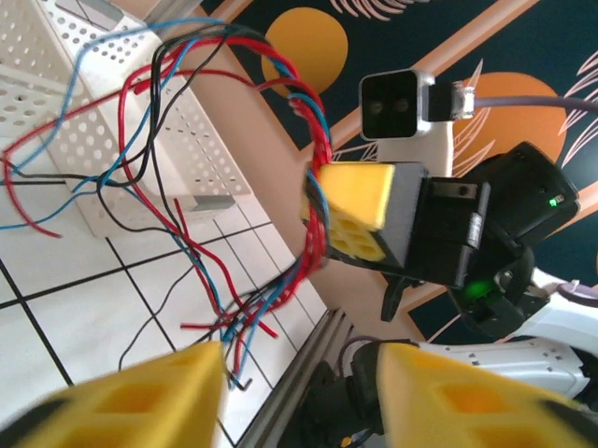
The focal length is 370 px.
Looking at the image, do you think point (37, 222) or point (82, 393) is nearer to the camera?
point (82, 393)

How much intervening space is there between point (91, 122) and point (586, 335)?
1.676 feet

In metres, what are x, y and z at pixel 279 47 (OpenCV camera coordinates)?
(-0.035, -0.363, 0.744)

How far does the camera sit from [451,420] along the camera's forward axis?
0.06 metres

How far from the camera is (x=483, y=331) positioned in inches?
11.93

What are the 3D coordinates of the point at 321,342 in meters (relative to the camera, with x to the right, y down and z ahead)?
(0.041, 0.191, 0.607)

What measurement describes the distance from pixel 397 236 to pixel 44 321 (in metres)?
0.26

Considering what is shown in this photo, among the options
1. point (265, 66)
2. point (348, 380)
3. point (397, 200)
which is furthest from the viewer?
point (265, 66)

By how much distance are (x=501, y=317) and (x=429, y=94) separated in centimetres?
18.7

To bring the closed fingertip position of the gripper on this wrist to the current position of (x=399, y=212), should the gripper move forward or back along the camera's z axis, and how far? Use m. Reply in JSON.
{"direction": "forward", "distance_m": 0.094}

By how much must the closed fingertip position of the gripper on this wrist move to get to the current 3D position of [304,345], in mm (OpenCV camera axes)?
(9, 149, 472)

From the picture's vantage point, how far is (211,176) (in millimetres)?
518

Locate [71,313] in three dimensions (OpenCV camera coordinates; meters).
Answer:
(-0.176, 0.068, 0.285)

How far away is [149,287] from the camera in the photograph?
367 mm

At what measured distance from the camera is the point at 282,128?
76.5 centimetres

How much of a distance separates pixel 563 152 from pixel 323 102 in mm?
435

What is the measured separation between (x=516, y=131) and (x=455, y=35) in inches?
7.94

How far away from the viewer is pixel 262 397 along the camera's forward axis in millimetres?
414

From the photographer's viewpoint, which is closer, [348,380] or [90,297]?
[90,297]

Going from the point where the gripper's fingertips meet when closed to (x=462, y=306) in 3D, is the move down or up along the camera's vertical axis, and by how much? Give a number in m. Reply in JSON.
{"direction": "down", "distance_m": 0.032}

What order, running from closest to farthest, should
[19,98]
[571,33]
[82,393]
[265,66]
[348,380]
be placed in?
1. [82,393]
2. [19,98]
3. [348,380]
4. [571,33]
5. [265,66]

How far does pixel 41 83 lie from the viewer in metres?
0.28

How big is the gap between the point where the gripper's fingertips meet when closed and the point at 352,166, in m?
0.10

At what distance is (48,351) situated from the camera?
0.26 m

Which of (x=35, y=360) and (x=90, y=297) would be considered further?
(x=90, y=297)

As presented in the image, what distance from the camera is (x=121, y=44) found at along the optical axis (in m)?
0.51
